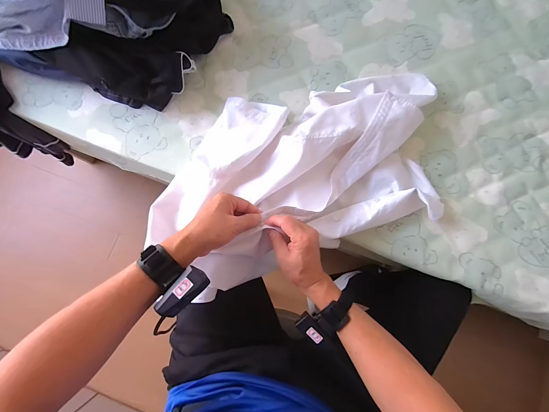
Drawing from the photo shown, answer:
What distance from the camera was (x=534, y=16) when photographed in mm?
616

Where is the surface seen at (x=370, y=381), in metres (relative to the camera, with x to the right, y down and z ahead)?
(0.136, 0.248, 0.351)

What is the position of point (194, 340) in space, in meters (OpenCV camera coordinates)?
(-0.145, 0.245, 0.452)

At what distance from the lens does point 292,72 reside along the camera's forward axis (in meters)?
0.59

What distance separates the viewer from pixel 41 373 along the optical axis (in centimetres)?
24.6

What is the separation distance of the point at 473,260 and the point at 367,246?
0.21 meters

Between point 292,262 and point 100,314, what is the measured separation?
25.5cm

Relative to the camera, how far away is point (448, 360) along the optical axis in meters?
1.28

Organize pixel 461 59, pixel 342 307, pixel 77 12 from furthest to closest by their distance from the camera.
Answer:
pixel 461 59, pixel 77 12, pixel 342 307

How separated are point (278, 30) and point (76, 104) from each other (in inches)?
19.91

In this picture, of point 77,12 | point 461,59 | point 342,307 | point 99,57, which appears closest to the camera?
point 342,307

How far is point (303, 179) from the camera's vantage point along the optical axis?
488 millimetres

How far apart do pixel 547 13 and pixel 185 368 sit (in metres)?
1.14

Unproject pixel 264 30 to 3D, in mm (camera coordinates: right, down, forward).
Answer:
(-24, -430, 609)

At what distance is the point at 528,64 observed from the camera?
0.59 meters

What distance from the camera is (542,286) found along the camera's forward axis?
0.51 meters

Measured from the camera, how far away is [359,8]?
2.044ft

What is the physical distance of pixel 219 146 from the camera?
0.51 m

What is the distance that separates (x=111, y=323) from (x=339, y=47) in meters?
0.70

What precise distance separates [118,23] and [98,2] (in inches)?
1.51

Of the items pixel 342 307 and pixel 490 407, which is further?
pixel 490 407

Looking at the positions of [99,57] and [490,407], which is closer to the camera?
[99,57]

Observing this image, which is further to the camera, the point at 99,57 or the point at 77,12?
the point at 99,57
